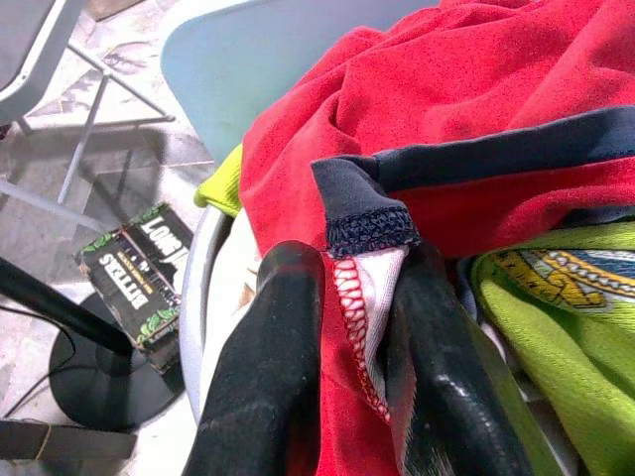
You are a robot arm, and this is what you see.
Estimate the camera's range to the spot at pixel (567, 377). In inches, please. -> 4 in.
What's the straight distance from the spot at pixel (567, 377) over to the spot at pixel (145, 48), in inches? -> 51 in.
How far off is the spot at pixel (145, 48) from whoever took this picture, in inches? -> 45 in.
Is the spot at pixel (595, 372) less than 6.5 in out from the lens? -> Yep.
Is it the case that the spot at pixel (92, 162) lies farther from the camera than the spot at pixel (577, 142)? -> Yep.
i need the depth for the spot at pixel (132, 388)
In inches, please. -> 29 in.
the depth at the spot at pixel (184, 49), in inches? -> 10 in.
